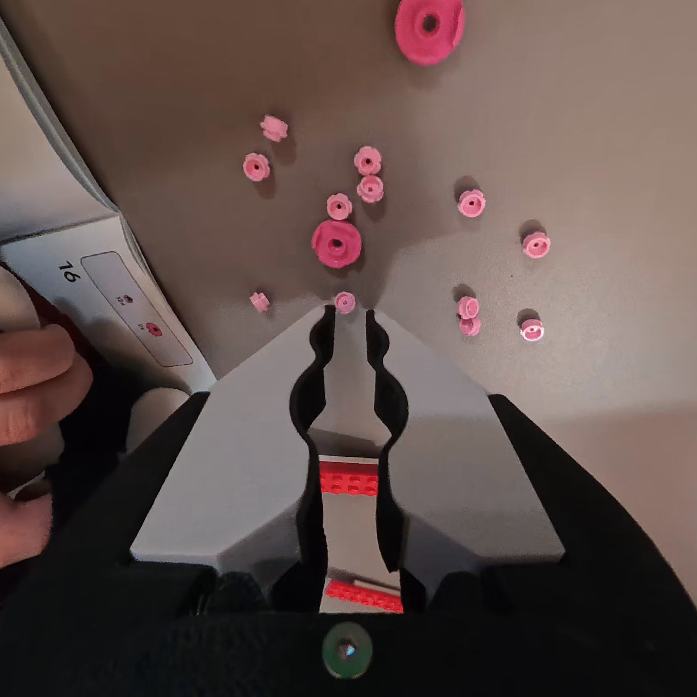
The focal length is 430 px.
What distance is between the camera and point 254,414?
0.090 meters

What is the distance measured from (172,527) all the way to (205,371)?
12.6 cm

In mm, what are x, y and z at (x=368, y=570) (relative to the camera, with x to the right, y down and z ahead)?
(13, 144, 283)

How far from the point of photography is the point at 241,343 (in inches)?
6.92

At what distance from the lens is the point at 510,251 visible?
0.446 feet

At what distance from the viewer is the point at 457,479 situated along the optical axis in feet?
0.248

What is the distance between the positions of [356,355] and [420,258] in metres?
0.048

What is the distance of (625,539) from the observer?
0.066m

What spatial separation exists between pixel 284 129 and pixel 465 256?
0.216 ft

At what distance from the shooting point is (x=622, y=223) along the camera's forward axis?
0.125 meters

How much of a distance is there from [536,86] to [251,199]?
85mm

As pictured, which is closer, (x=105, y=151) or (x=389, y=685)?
(x=389, y=685)

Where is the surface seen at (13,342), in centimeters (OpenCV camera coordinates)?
(-9.4, -0.2, 12.3)

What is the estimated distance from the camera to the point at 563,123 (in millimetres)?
112

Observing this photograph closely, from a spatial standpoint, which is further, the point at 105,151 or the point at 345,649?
the point at 105,151

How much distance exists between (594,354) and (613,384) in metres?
0.018

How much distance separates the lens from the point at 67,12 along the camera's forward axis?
0.371 ft

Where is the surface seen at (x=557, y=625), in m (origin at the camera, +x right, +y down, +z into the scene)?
(0.027, 0.036, 0.056)

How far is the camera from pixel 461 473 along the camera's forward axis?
0.251 feet

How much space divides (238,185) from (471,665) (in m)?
0.131
